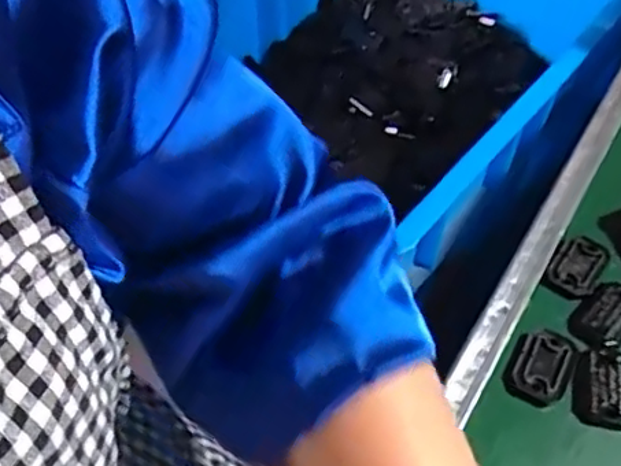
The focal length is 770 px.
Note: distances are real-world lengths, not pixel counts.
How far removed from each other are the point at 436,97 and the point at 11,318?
659 mm

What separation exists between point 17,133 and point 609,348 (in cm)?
32.0

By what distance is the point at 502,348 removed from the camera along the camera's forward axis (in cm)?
40.6

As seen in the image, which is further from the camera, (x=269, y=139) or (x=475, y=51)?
(x=475, y=51)

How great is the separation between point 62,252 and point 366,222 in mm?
134

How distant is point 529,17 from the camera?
859 mm

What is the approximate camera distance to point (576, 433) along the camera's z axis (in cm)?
37.8

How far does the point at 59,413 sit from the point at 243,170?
11.2 centimetres

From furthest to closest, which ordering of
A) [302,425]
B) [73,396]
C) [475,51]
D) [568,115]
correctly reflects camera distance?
[475,51] > [568,115] > [302,425] > [73,396]

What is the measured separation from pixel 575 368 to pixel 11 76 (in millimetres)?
311

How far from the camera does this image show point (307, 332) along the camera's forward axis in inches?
11.37

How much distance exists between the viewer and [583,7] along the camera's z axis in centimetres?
79.3

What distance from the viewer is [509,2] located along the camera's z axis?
87.6 centimetres

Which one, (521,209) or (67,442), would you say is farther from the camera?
(521,209)

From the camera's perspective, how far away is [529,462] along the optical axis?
36.8 cm

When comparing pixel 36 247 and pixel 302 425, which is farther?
pixel 302 425

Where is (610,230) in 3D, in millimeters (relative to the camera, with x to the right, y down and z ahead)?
(179, -1, 457)

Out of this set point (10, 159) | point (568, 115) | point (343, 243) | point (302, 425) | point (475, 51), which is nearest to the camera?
point (10, 159)

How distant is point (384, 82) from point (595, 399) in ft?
1.700

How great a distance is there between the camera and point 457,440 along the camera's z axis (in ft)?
0.938

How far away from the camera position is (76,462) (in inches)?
9.34

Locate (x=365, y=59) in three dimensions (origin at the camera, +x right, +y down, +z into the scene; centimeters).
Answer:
(6.2, -19.6, 86.7)

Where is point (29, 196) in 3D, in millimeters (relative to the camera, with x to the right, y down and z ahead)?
(-80, -10, 217)
